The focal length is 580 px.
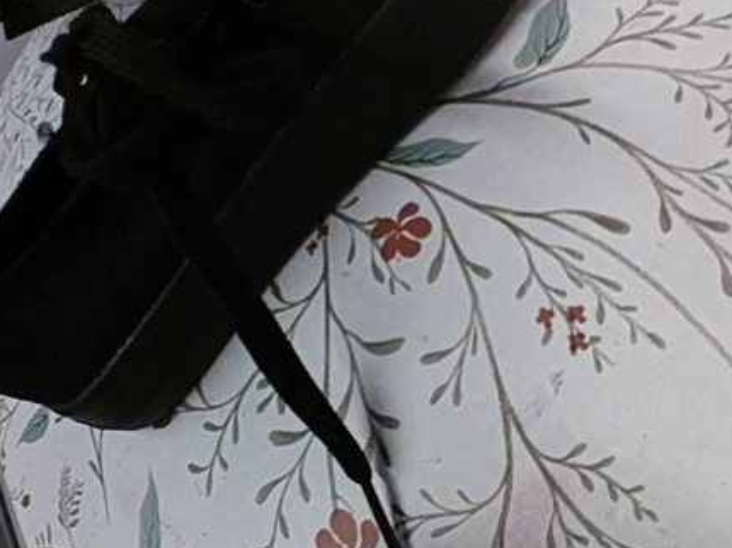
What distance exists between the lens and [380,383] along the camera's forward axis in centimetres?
12.6

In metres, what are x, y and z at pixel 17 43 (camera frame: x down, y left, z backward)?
(-0.283, 0.415, -0.575)

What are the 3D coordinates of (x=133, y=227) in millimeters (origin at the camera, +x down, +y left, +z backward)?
(-12, 56, -133)

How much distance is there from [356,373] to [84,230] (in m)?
0.076

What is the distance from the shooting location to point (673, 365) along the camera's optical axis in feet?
0.301

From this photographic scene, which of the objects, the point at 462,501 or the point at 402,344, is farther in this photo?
the point at 402,344

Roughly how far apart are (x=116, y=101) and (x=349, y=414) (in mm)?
84

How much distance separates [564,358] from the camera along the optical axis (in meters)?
0.104

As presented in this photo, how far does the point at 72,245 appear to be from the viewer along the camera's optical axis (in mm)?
133

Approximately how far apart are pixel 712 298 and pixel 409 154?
8.1 centimetres

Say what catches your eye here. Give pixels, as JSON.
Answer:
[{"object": "shoe", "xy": [172, 203]}]

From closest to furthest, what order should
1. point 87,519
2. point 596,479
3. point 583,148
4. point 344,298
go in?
point 596,479 → point 583,148 → point 344,298 → point 87,519

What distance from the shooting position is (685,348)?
0.091m

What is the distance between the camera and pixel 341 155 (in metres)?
0.141

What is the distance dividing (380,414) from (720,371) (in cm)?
7.0

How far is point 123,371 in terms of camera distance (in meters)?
0.144

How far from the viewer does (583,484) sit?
9.4cm

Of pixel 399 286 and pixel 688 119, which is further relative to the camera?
pixel 399 286
